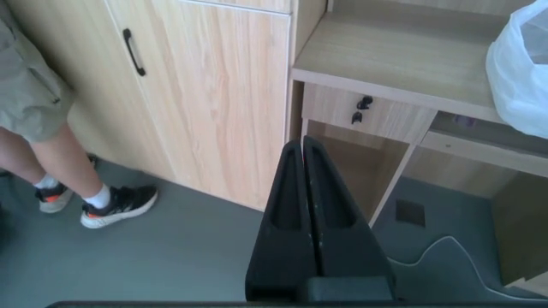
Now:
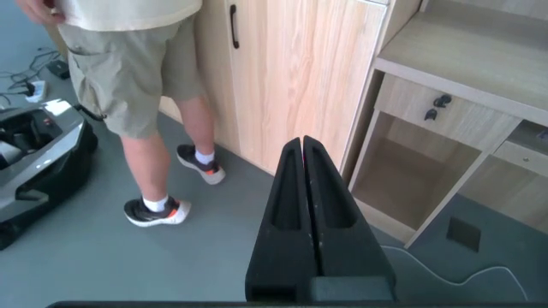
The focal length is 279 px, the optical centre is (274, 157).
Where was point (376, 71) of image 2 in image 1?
[295, 82]
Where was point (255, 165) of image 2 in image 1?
[196, 190]
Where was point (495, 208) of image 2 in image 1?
[432, 182]
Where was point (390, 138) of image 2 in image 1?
[327, 135]
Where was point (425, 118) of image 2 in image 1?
[352, 121]
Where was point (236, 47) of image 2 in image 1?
[142, 74]
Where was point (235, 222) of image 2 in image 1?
[187, 258]
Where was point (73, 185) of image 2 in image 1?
out of view
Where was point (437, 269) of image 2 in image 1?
[393, 254]
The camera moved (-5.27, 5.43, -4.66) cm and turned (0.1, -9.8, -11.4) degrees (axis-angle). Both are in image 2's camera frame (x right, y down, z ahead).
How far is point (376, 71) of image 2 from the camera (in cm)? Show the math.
Match in image 1: (295, 82)
Lens distortion: small
Corrected for the turn = (295, 82) rotated by (-0.1, 9.8, 11.4) degrees = (359, 91)
Parallax in y = 91 − 71 = 20 px
Pixels from centre = 91 − 157 = -66 px
Depth = (focal length × move down − pixels from centre × move ahead) / parallax = (279 × 5.43 − (-66) × (-4.66)) / 20 = (1514.97 − 307.56) / 20 = 1207.41 / 20 = 60.4 cm
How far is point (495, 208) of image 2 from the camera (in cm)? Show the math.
Match in image 1: (432, 182)
Lens distortion: small
Corrected for the turn = (432, 182) rotated by (-0.1, 9.8, 11.4) degrees = (493, 225)
Parallax in y = 225 − 208 = 17 px
Pixels from centre = 225 − 157 = 68 px
Depth = (focal length × move down − pixels from centre × move ahead) / parallax = (279 × 5.43 − 68 × (-4.66)) / 17 = (1514.97 − (-316.88)) / 17 = 1831.85 / 17 = 107.8 cm
